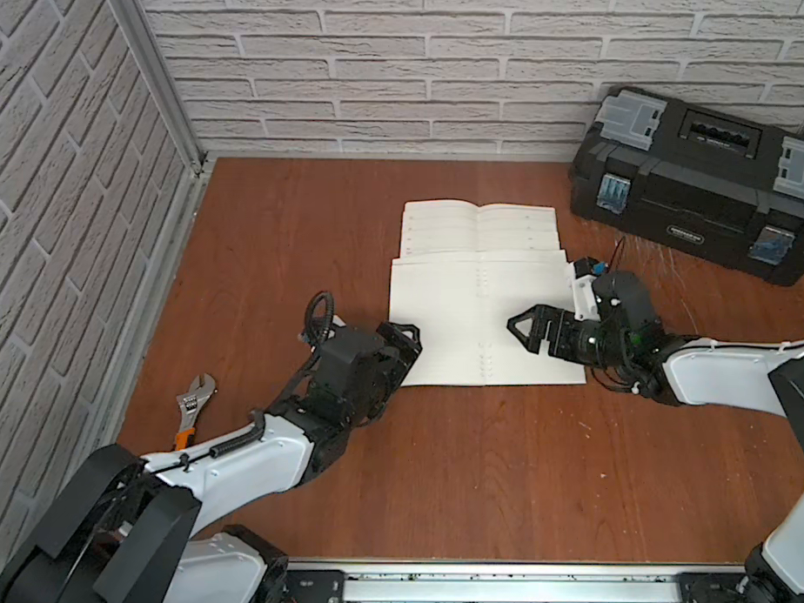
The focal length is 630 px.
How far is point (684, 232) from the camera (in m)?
1.04
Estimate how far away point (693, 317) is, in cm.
101.3
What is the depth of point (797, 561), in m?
0.62
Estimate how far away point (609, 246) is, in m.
1.11
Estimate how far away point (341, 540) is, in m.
0.81
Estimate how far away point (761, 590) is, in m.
0.66
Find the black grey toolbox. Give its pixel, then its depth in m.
(749, 198), 0.949 m
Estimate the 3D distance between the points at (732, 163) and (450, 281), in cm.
48.5
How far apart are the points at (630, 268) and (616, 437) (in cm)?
30.8
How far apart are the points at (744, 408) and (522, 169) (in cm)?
71.6
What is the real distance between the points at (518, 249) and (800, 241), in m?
0.43
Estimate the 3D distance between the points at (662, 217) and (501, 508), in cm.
50.2
